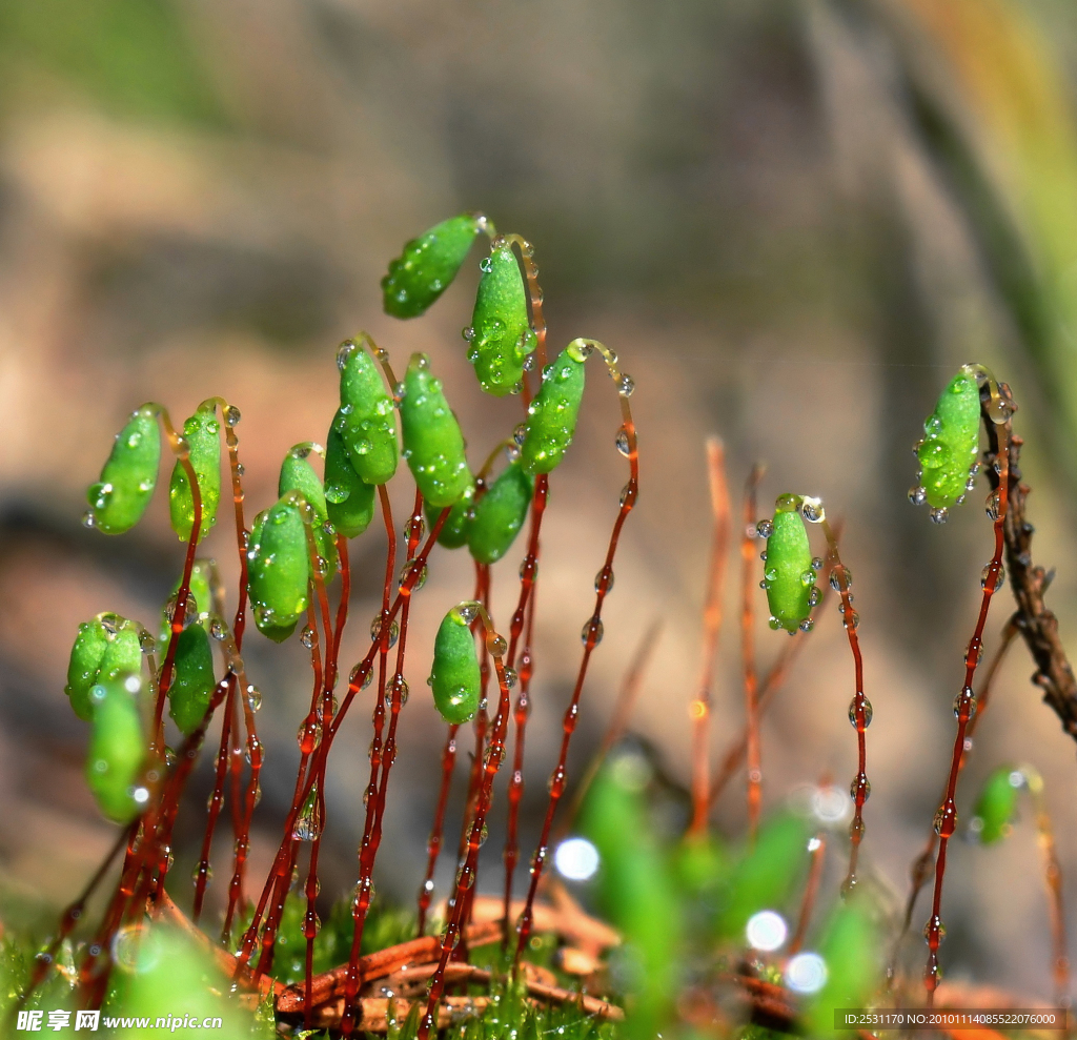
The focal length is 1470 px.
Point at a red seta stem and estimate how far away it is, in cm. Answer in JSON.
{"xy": [582, 674], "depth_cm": 3.5}
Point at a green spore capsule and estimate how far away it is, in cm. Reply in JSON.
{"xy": [432, 437], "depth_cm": 3.1}
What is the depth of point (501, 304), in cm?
3.3
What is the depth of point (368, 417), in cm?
3.2
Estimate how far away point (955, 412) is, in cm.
3.2
